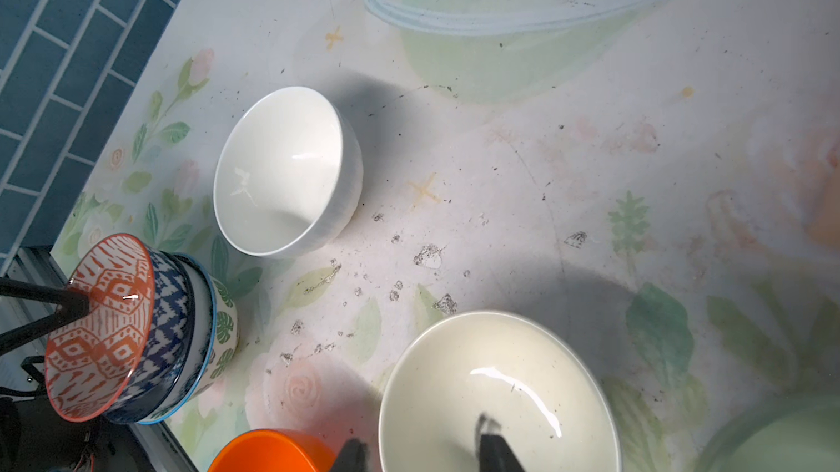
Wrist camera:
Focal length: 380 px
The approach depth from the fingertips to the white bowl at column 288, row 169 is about two hundred forty-two millimetres.
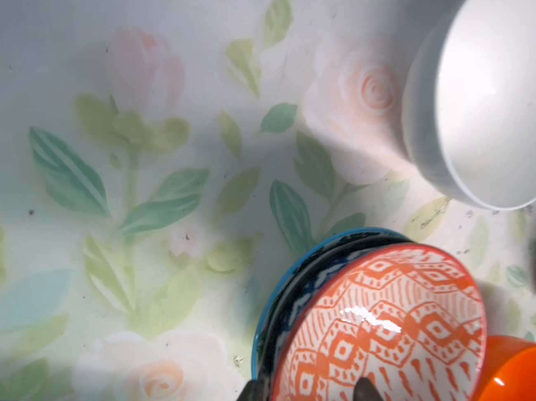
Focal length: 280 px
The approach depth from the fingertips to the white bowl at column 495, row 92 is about one hundred sixty millimetres.
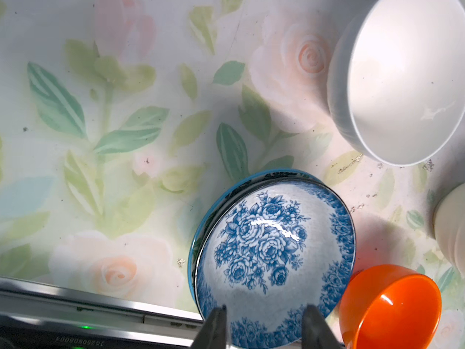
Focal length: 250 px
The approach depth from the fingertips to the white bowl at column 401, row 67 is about one hundred seventy-nine millimetres.
